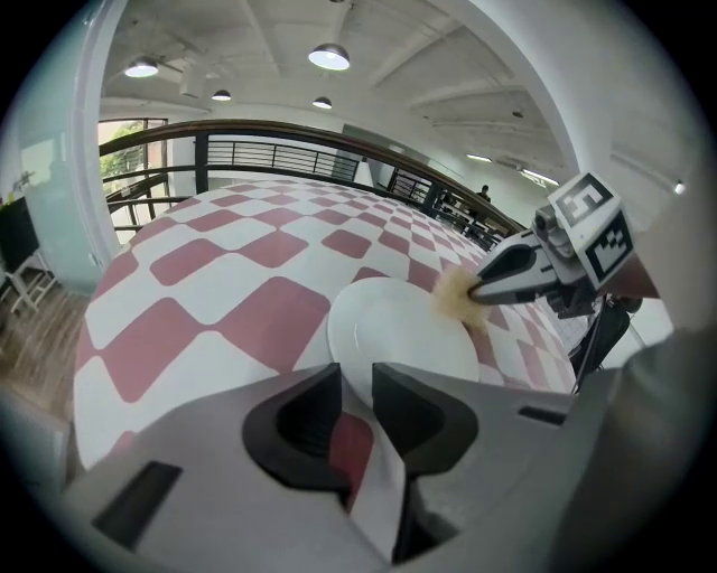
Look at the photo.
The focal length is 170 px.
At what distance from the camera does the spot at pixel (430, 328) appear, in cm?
16.8 centimetres, roughly.
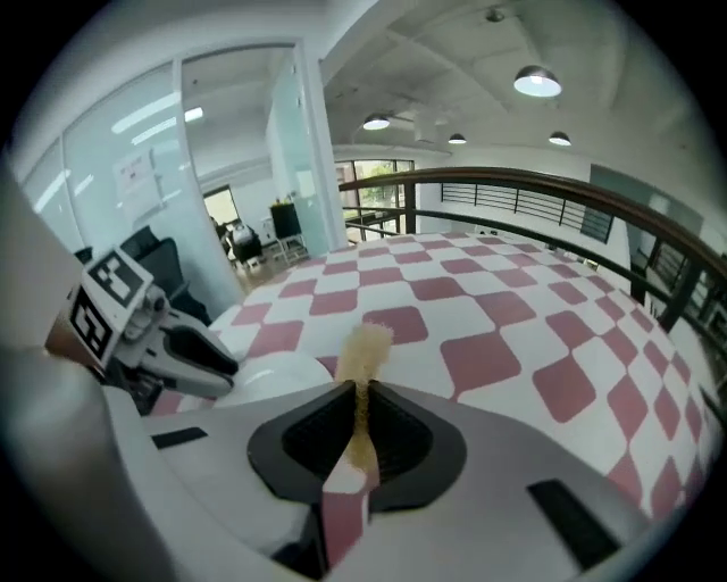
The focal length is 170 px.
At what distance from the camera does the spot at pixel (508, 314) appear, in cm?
20.2 centimetres, roughly.
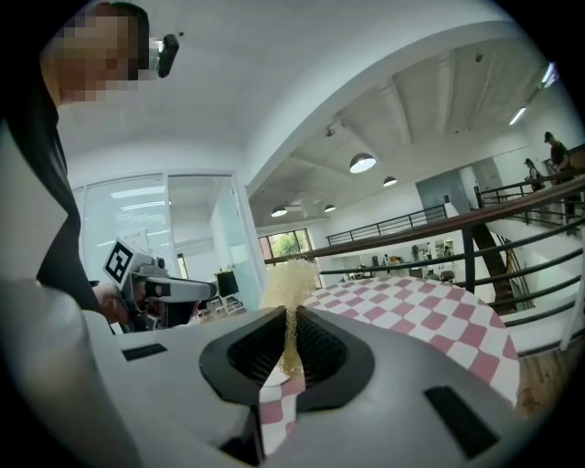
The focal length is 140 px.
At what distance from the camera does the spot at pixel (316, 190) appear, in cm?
572.8 centimetres, roughly.
